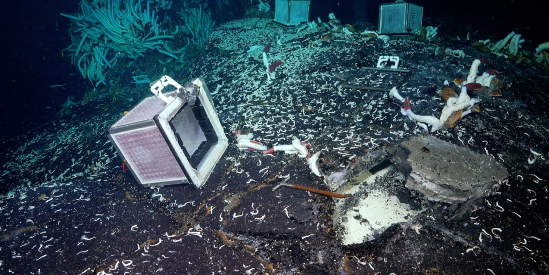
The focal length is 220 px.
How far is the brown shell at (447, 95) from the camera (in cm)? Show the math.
Endpoints: (440, 97), (454, 90)
True size ≈ 23.4 cm
Size in pixels = sqrt((454 - 440)^2 + (97 - 90)^2) = 16 px
Distance = focal length * true size / size in pixels = 220 * 23.4 / 16 = 321.8 cm
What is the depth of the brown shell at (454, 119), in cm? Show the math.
Endpoints: (460, 110), (447, 128)
True size ≈ 29.1 cm
Size in pixels = sqrt((460 - 447)^2 + (128 - 110)^2) = 22 px
Distance = focal length * true size / size in pixels = 220 * 29.1 / 22 = 291.0 cm
